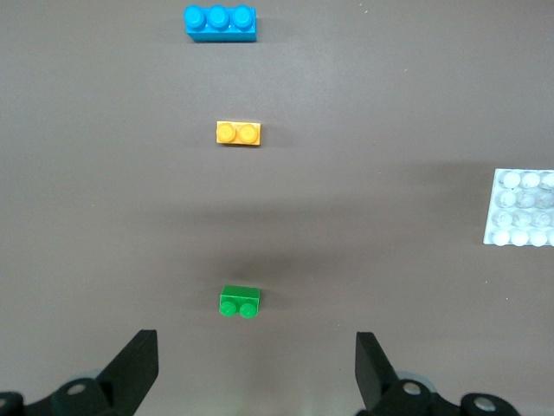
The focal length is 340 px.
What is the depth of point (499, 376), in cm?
62.5
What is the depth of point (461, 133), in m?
0.53
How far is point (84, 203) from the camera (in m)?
0.54
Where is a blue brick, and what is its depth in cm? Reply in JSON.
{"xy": [220, 22], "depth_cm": 43.8}
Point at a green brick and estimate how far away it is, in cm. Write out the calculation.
Location: (241, 302)
Edges: (220, 300), (259, 303)
Size in the image = √((259 − 220)² + (303 − 300)²) = 39 px
Actual size ≈ 6.2 cm
Distance = focal length × actual size ÷ size in the image = 340 × 6.2 ÷ 39 = 54.1 cm
